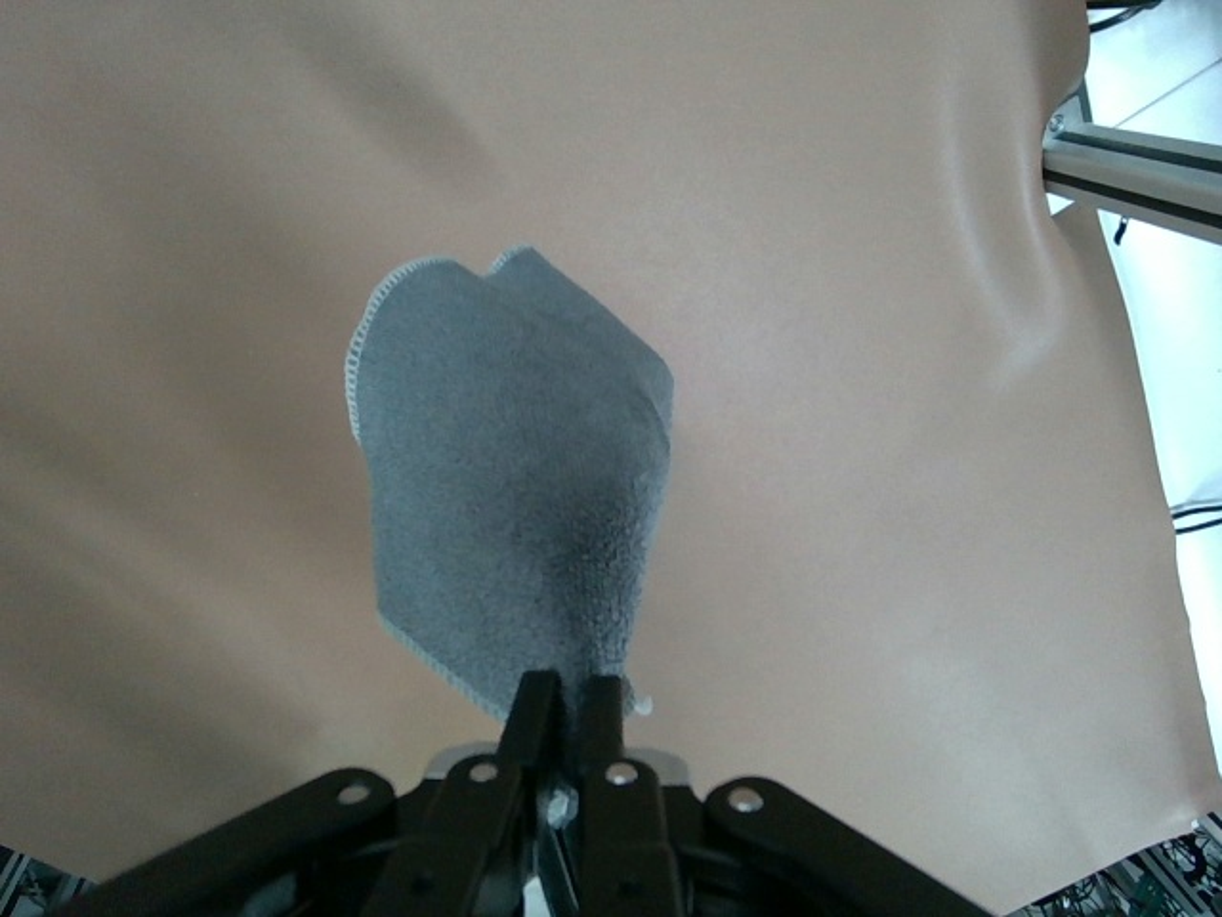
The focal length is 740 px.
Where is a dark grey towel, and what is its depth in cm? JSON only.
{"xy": [510, 409], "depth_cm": 19.9}
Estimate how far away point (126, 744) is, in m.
0.685
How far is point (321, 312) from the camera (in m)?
0.526
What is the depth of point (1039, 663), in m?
0.892
